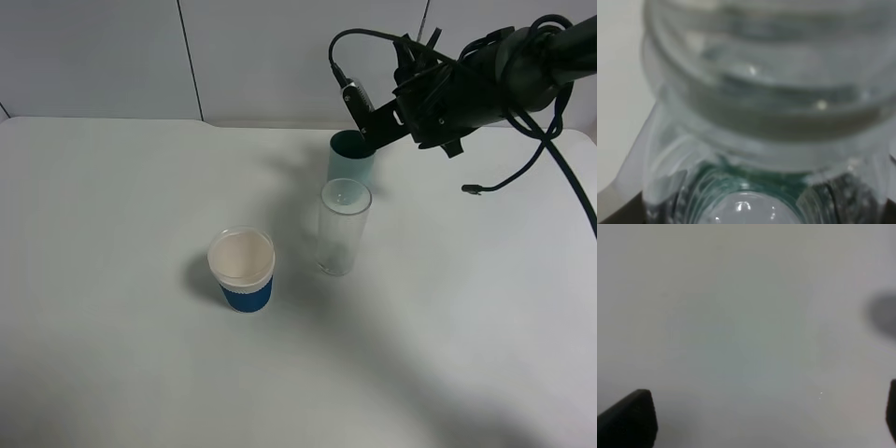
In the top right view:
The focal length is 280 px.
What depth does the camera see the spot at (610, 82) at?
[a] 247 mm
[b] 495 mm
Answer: a
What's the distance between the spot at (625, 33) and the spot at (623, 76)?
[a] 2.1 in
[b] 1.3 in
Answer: a
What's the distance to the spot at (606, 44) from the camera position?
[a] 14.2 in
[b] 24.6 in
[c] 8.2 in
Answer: c
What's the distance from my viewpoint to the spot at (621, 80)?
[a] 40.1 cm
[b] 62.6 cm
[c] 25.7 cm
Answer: c
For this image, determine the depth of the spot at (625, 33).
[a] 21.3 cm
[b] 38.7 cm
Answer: a
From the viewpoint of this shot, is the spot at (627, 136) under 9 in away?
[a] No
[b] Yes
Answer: a
